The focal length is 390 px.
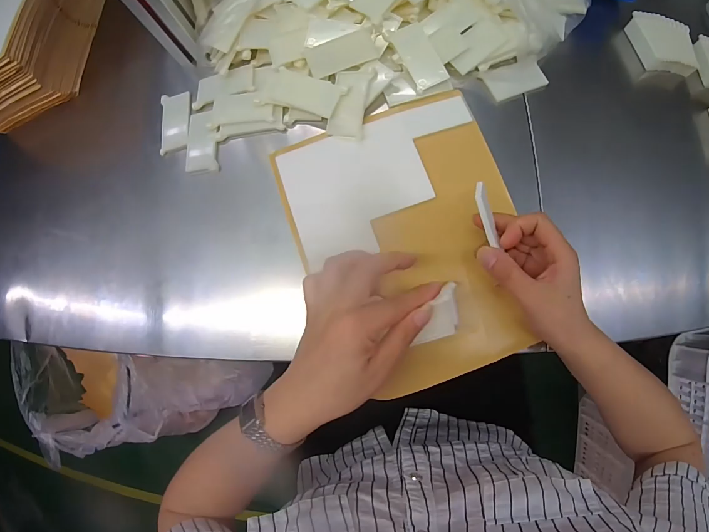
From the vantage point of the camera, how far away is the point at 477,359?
35.5 centimetres

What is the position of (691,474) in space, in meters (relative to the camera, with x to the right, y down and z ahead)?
(0.303, 0.189, 0.208)

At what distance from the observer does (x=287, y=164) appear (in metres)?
0.381

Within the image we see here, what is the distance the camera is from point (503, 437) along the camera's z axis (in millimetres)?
434

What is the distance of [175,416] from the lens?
0.879m

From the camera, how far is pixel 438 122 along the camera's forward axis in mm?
371

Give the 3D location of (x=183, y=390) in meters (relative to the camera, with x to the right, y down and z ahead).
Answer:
(-0.359, 0.258, 0.725)

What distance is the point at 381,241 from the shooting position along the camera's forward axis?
37.2 cm

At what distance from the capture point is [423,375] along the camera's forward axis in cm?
36.4

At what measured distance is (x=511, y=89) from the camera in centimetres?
37.2

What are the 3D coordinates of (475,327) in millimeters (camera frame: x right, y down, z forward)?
(116, 59, 355)

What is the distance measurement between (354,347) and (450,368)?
130mm

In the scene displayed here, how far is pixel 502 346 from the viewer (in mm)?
351
